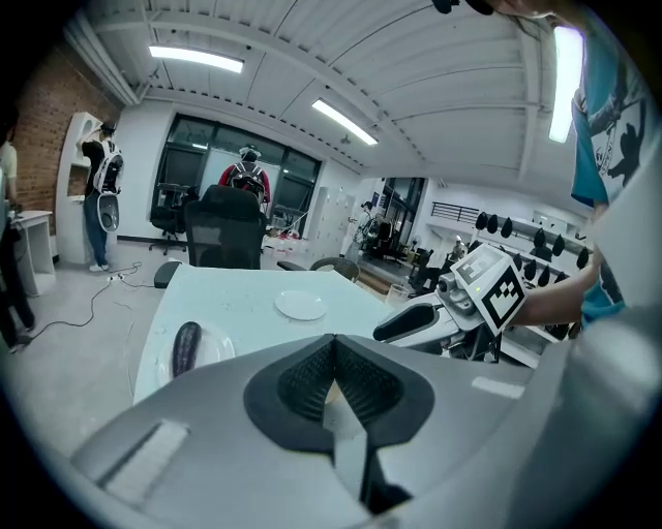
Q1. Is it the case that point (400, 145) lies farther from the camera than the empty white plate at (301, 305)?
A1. yes

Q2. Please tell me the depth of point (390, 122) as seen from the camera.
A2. That's 1.89 m.

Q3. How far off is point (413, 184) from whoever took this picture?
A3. Estimated at 4.96 m.

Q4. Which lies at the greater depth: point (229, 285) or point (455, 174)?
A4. Farther: point (455, 174)

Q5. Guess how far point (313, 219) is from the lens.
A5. That's 3.74 m.

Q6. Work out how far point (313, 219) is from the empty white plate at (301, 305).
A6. They're about 3.50 m apart.

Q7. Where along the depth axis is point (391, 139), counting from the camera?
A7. 2.40 m from the camera.

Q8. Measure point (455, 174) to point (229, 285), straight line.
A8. About 3.81 m, straight-line.

